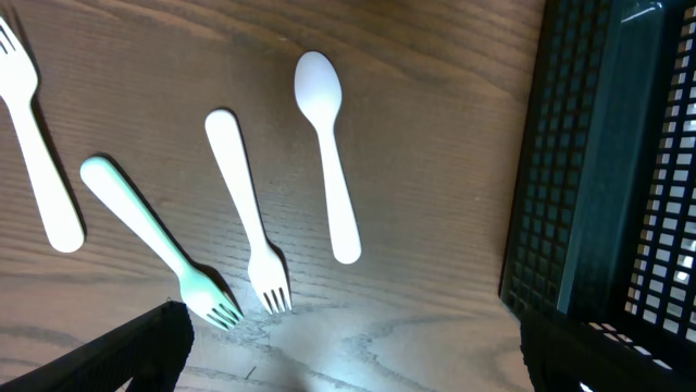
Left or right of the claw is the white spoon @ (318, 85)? left
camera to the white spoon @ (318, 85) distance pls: roughly 25.8 cm
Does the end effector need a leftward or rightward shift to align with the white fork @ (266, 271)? left
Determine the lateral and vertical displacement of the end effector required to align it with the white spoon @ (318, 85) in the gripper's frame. left by 2.4 cm; up by 3.2 cm
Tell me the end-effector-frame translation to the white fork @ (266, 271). left by 6.4 cm; down by 9.9 cm; forward by 14.7 cm
